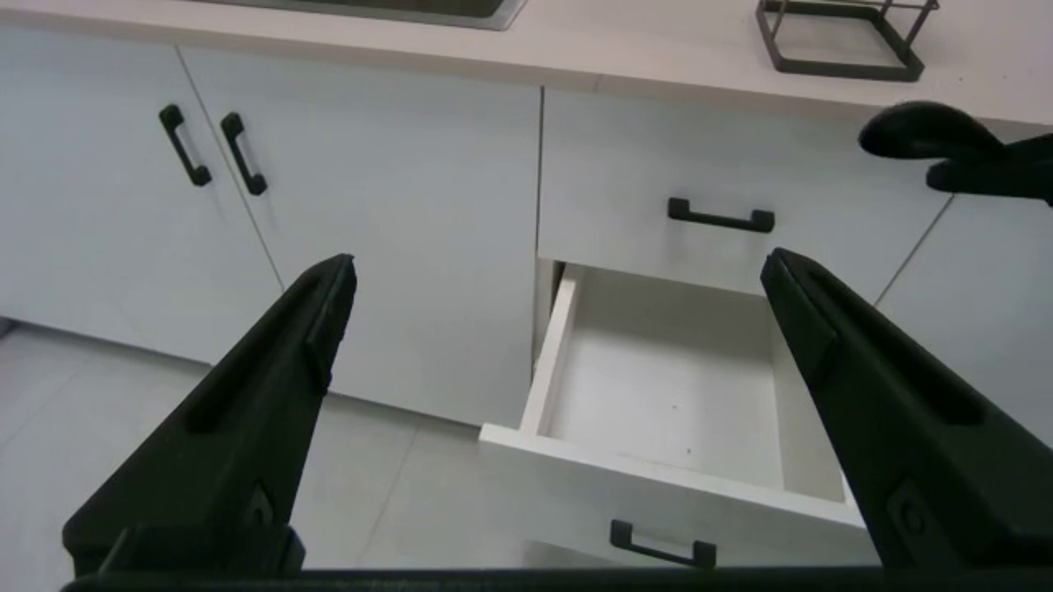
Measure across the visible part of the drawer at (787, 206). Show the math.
Physical size ≈ 36.9 cm
Edge pixels: (541, 177), (930, 223)
Size in pixels = √((930 - 541)² + (223 - 177)²) = 392 px
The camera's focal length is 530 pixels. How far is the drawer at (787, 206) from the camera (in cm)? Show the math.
Distance = focal length · physical size / size in pixels = 530 · 36.9 / 392 = 49.9 cm
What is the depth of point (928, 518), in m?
0.08
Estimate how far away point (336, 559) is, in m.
0.89
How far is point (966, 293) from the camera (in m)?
0.53
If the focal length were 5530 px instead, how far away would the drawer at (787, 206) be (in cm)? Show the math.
Distance = focal length · physical size / size in pixels = 5530 · 36.9 / 392 = 520.6 cm
